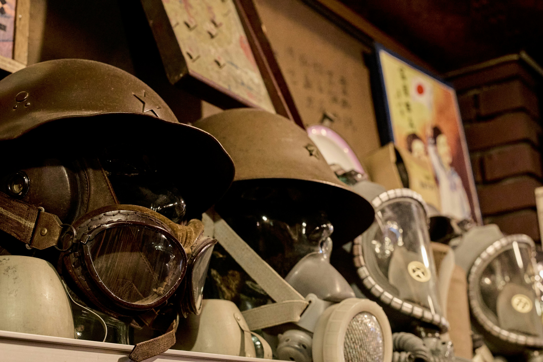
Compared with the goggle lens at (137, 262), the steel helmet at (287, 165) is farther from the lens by 17.0 centimeters.
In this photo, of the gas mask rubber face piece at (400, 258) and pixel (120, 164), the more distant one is the gas mask rubber face piece at (400, 258).
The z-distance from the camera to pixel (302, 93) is 144.1 centimeters.
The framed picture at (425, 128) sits 174.4 centimeters from the camera.
